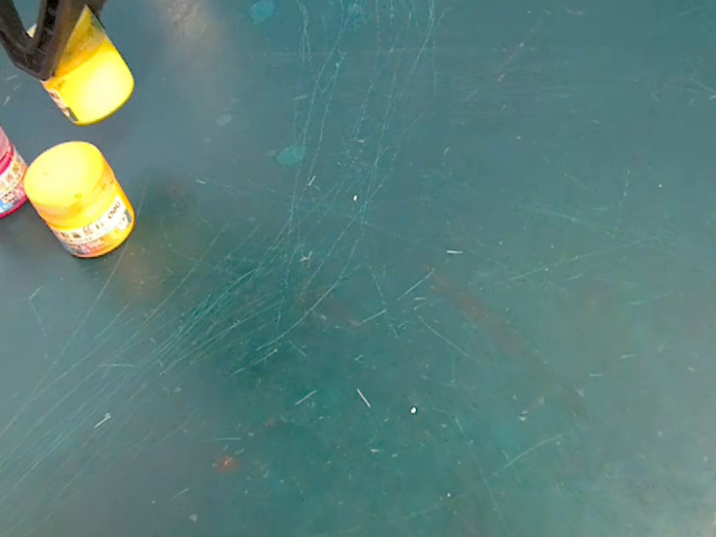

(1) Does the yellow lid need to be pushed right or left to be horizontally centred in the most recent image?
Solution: Right.
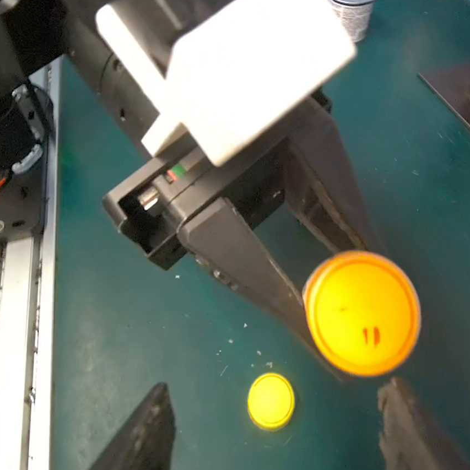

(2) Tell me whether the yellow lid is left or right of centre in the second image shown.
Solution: Right.
